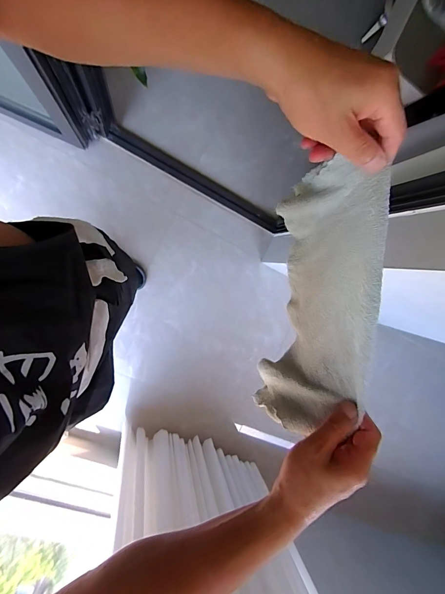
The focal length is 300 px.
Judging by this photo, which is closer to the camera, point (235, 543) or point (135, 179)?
point (235, 543)

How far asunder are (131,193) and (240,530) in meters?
1.366

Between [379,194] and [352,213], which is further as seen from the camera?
[352,213]

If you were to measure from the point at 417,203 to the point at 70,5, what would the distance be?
30.06 inches

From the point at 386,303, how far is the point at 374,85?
1474mm

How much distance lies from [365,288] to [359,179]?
10.5 cm

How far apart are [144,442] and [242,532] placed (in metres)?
1.324

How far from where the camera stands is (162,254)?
146.0cm

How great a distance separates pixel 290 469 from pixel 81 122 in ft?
4.142

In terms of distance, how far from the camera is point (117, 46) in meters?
0.234

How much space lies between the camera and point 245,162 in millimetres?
1437

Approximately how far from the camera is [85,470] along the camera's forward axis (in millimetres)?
1340

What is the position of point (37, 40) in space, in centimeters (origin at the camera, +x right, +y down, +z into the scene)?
(-14.5, -20.2, 23.7)

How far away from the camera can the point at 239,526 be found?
299 millimetres

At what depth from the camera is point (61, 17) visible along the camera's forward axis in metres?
0.216

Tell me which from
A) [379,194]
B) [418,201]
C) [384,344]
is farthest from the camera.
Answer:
[384,344]

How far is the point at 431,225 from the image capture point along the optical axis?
0.666 meters

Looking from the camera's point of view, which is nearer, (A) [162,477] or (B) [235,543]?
(B) [235,543]

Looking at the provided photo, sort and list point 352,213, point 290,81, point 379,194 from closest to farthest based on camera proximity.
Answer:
point 290,81 → point 379,194 → point 352,213

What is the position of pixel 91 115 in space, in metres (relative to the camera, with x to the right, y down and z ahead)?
(-0.461, -0.639, 1.059)

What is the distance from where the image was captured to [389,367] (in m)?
1.856

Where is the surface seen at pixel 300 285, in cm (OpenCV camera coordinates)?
(10.6, -1.6, 40.6)

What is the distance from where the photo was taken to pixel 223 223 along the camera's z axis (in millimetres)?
1481
